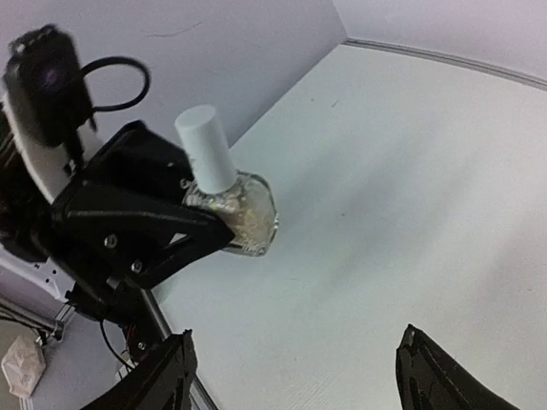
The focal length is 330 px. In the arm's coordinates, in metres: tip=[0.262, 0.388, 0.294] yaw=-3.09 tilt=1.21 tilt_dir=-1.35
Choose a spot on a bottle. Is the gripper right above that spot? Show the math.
Bottle: at (238, 195)
Spot straight below the gripper: (413, 389)
Gap right in the picture ≈ -0.020 m
Gap up in the picture ≈ 0.055 m
Picture right, in the arm's axes = (cos(yaw), sin(yaw)) = (cos(-3.09), sin(-3.09)) = (-0.999, -0.052)
Picture up, in the arm's axes = (-sin(yaw), cos(yaw)) = (0.052, -0.999)
Move = gap right × picture right + gap up × picture up = -0.020 × (-0.999, -0.052) + 0.055 × (0.052, -0.999) = (0.023, -0.054) m
Target = tip + move = (0.262, 0.388) + (0.023, -0.054) = (0.285, 0.334) m
Length of the move = √(0.023² + (-0.054)²) = 0.059 m
Lined up (within 0.02 m)? 0.059 ≥ 0.02, so no
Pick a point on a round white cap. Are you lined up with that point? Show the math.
Round white cap: at (197, 125)
Spot straight below the gripper: (413, 389)
Gap right in the picture ≈ -0.017 m
Gap up in the picture ≈ 0.061 m
Picture right, in the arm's axes = (cos(yaw), sin(yaw)) = (cos(-3.09), sin(-3.09)) = (-0.999, -0.052)
Picture up, in the arm's axes = (-sin(yaw), cos(yaw)) = (0.052, -0.999)
Move = gap right × picture right + gap up × picture up = -0.017 × (-0.999, -0.052) + 0.061 × (0.052, -0.999) = (0.020, -0.060) m
Target = tip + move = (0.262, 0.388) + (0.020, -0.060) = (0.282, 0.328) m
Length of the move = √(0.020² + (-0.060)²) = 0.063 m
Lined up (within 0.02 m)? 0.063 ≥ 0.02, so no
